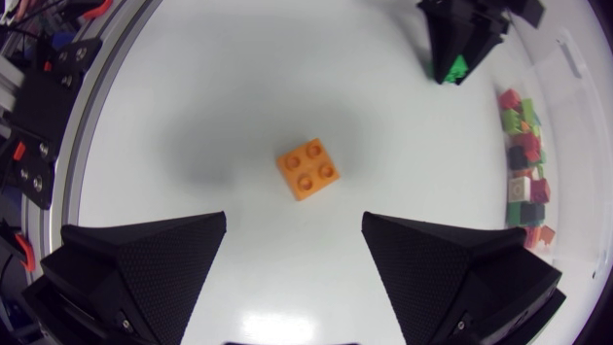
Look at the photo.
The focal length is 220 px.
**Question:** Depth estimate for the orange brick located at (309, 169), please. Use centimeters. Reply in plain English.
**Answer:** Roughly 14.5 cm.

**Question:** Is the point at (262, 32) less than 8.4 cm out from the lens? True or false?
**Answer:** false

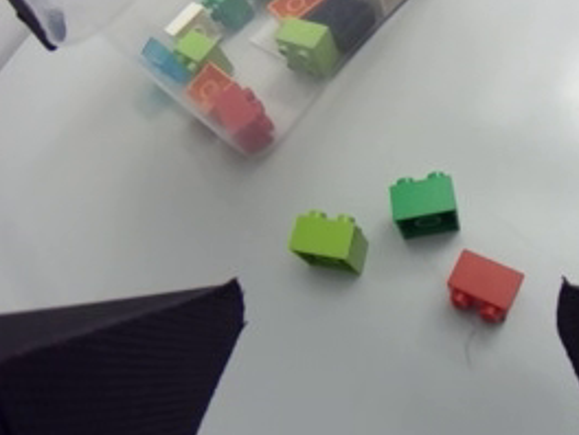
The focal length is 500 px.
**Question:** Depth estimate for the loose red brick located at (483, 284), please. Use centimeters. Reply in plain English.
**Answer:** Roughly 21.3 cm.

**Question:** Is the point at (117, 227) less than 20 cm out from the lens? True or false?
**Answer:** false

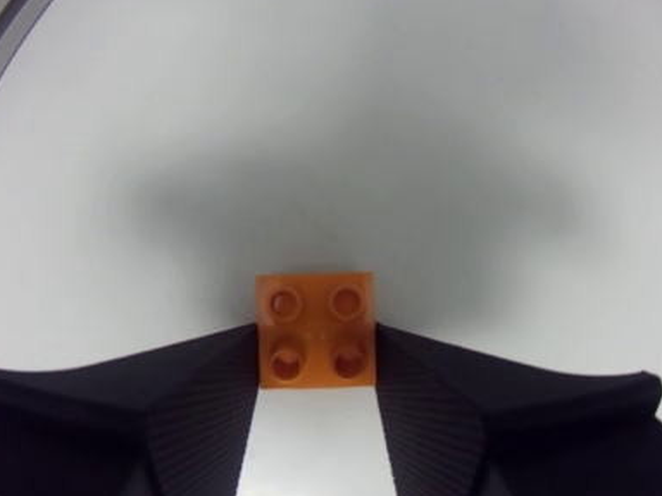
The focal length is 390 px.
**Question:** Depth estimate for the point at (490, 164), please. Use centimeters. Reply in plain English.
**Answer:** Roughly 12.9 cm.

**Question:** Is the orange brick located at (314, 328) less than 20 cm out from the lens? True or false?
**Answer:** true

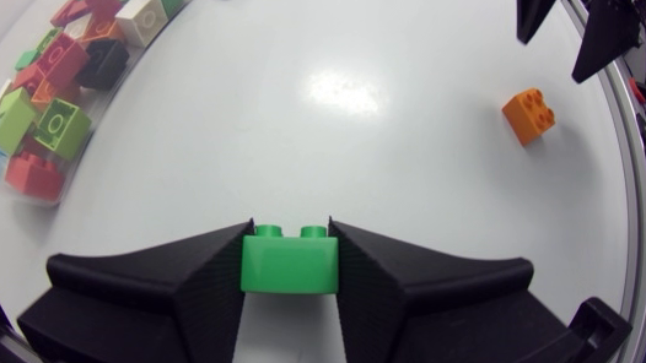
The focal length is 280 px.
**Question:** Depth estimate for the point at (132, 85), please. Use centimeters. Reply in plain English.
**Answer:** Roughly 14.7 cm.

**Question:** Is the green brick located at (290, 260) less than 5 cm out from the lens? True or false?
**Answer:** false

